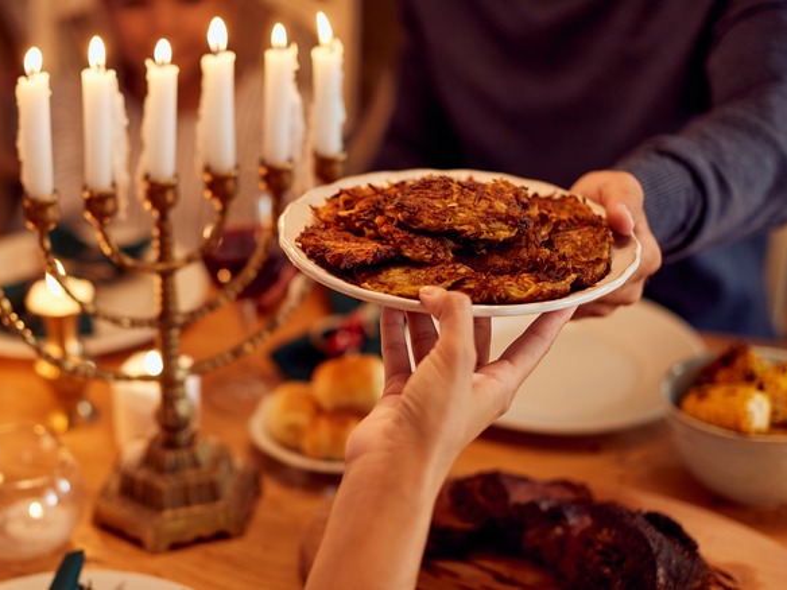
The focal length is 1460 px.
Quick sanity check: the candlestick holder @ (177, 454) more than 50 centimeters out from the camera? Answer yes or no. yes
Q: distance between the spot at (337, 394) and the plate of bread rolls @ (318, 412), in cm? approximately 2.3 centimeters
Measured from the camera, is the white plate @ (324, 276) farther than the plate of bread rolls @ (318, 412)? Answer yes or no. no
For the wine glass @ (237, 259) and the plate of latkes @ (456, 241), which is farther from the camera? the wine glass
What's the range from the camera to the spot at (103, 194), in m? approximately 1.075 meters
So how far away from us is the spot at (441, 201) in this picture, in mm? approximately 977 millimeters
